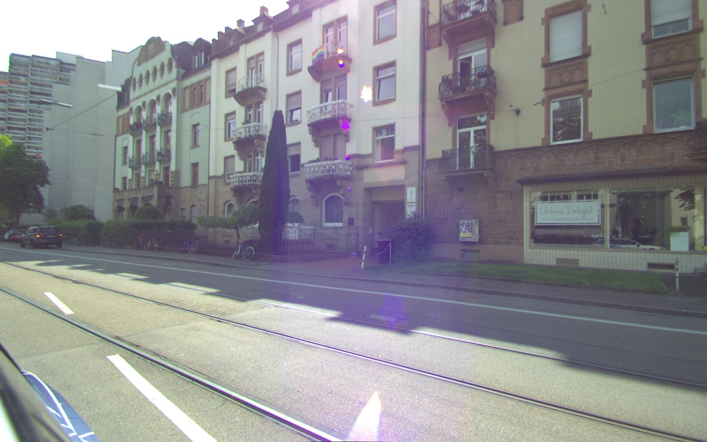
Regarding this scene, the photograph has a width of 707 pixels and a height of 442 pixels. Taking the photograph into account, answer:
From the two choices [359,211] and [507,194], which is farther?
[359,211]

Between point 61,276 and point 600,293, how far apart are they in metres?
15.7

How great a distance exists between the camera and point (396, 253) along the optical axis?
1652 centimetres

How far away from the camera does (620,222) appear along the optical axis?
17.1 m

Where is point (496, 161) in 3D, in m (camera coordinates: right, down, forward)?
(6.89, -2.61, 17.01)

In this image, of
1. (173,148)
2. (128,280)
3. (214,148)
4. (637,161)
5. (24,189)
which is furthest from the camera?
(24,189)

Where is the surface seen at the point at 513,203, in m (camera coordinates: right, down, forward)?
(7.44, -0.71, 16.55)

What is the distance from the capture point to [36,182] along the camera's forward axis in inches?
1857

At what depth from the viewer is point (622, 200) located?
18104mm

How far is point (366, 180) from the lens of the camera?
69.6 ft

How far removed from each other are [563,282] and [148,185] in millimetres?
35968

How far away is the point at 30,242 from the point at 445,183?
104ft

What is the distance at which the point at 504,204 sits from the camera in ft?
55.1

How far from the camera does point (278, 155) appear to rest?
1851cm

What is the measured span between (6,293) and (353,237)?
1528 centimetres

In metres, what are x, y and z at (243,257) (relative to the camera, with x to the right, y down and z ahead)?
(-5.09, 1.77, 17.81)

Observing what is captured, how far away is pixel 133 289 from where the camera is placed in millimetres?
9113

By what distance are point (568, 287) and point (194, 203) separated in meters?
30.0

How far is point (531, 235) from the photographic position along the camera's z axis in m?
16.0

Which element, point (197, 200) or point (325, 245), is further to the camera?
point (197, 200)

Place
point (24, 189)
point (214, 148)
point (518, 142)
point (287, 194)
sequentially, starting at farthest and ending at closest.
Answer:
point (24, 189) → point (214, 148) → point (287, 194) → point (518, 142)

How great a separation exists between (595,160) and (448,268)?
7.60 metres

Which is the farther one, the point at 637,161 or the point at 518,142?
the point at 518,142
